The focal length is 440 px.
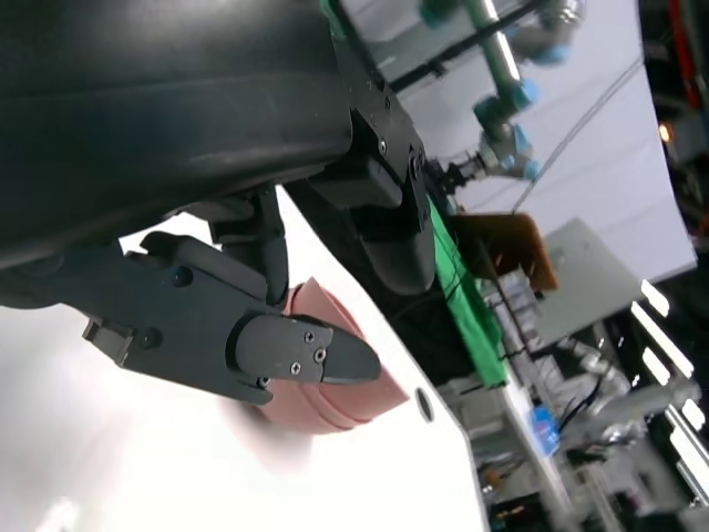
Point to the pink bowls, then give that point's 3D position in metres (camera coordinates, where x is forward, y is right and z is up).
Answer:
[341, 406], at (0.291, -0.012, -0.093)

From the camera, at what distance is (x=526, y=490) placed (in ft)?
9.068

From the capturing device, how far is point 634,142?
6.951 feet

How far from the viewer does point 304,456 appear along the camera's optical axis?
36.4 cm

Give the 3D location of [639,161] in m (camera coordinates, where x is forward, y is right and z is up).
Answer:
(2.149, 1.379, 0.518)

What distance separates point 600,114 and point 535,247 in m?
1.340

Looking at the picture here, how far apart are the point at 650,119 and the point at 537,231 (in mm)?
1462

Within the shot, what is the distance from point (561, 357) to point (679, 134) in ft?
5.012

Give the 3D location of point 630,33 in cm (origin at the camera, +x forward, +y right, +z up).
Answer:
(196.5, 122.2, 105.1)

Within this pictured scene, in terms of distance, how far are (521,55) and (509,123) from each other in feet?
1.781

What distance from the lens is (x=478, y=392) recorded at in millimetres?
1162

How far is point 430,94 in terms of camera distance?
2.258 meters

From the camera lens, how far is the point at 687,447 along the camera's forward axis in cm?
360.4

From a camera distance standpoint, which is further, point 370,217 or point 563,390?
point 563,390

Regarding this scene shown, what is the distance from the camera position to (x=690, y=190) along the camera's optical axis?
268.9 cm

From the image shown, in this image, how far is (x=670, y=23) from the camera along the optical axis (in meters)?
2.331

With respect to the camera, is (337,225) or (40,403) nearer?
(40,403)

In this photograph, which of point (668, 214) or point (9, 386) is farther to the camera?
point (668, 214)
